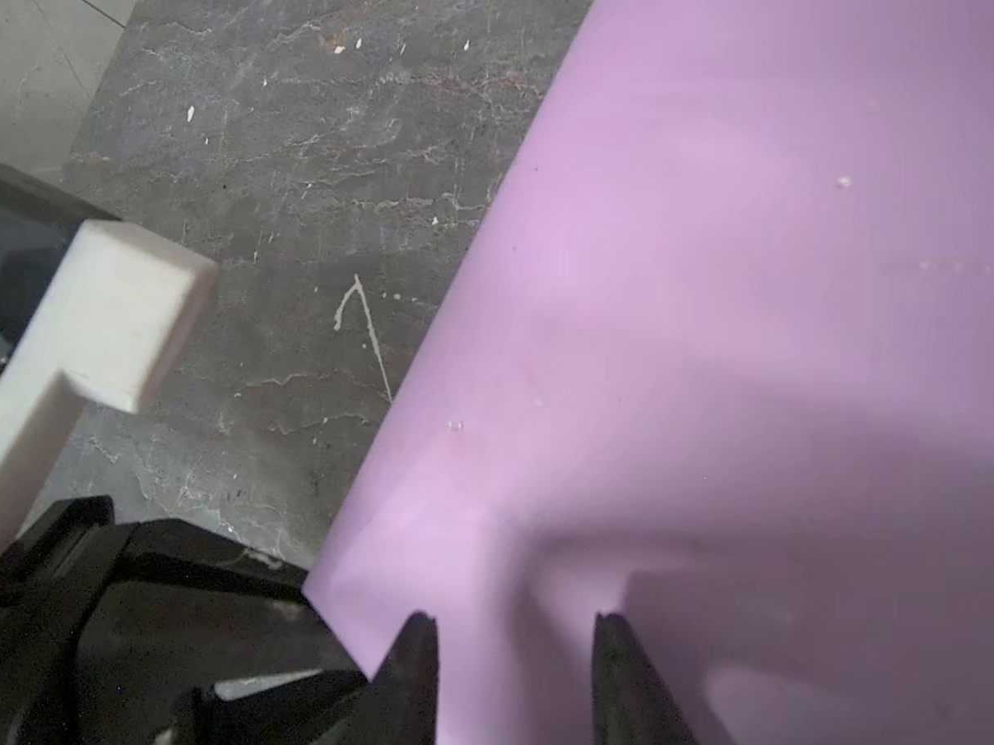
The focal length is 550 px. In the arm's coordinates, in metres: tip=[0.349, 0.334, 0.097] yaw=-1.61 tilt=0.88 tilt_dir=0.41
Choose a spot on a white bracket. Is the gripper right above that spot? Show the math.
White bracket: pixel (103, 323)
Going straight down, the gripper lands at: (537, 627)
Offset right in the picture ≈ -0.060 m
Offset up in the picture ≈ 0.050 m
Picture right, in the arm's axes = (cos(yaw), sin(yaw)) = (cos(-1.61), sin(-1.61)) = (-0.039, -0.999)
Picture up, in the arm's axes = (-sin(yaw), cos(yaw)) = (0.999, -0.039)
Move = offset right * picture right + offset up * picture up = -0.060 * (-0.039, -0.999) + 0.050 * (0.999, -0.039) = (0.052, 0.058) m
Goal = tip + move = (0.349, 0.334) + (0.052, 0.058) = (0.401, 0.392) m
Length of the move = sqrt(0.052^2 + 0.058^2) = 0.078 m
Lined up (within 0.02 m)? 0.078 >= 0.02, so no
